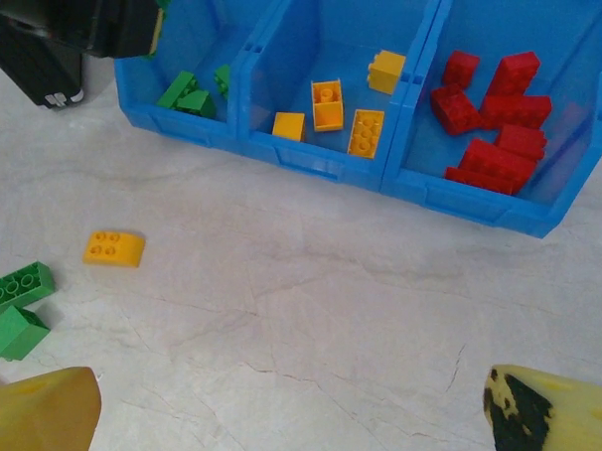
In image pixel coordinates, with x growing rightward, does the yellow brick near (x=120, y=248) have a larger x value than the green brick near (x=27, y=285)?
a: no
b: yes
b
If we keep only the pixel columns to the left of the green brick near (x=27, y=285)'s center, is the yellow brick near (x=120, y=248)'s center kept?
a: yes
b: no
b
